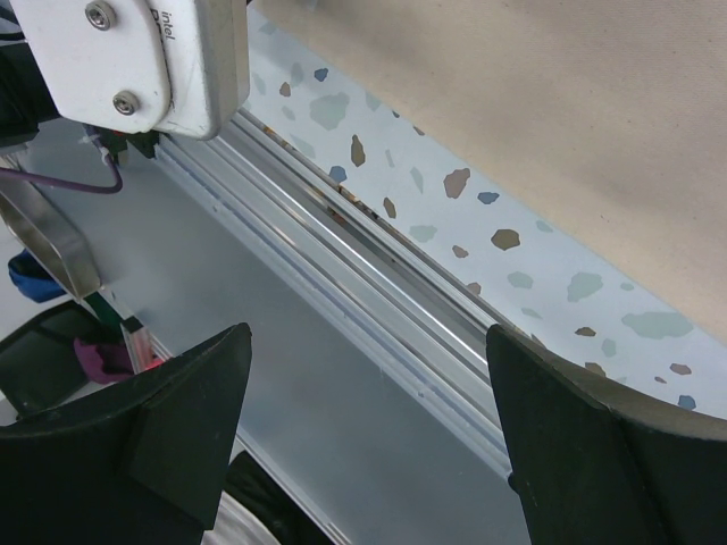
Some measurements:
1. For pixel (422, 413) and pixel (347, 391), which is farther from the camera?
Comparing pixel (422, 413) with pixel (347, 391), the object at greater depth is pixel (347, 391).
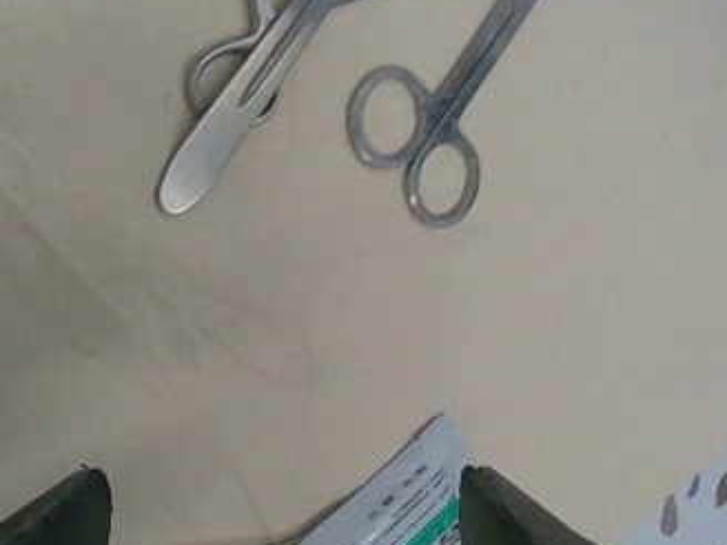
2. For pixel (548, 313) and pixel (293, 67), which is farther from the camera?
Comparing pixel (548, 313) with pixel (293, 67), the object at greater depth is pixel (548, 313).
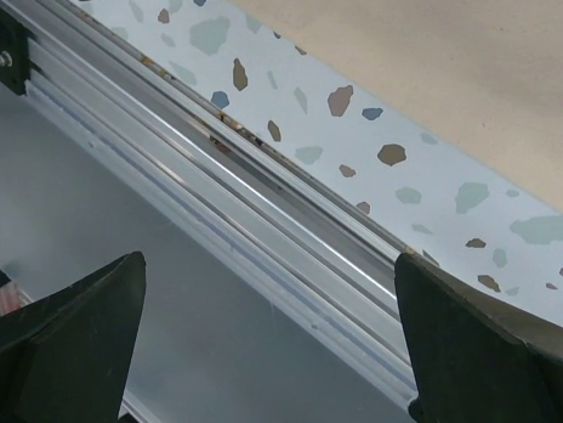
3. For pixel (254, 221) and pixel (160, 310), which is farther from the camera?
Comparing pixel (254, 221) with pixel (160, 310), the object at greater depth is pixel (160, 310).
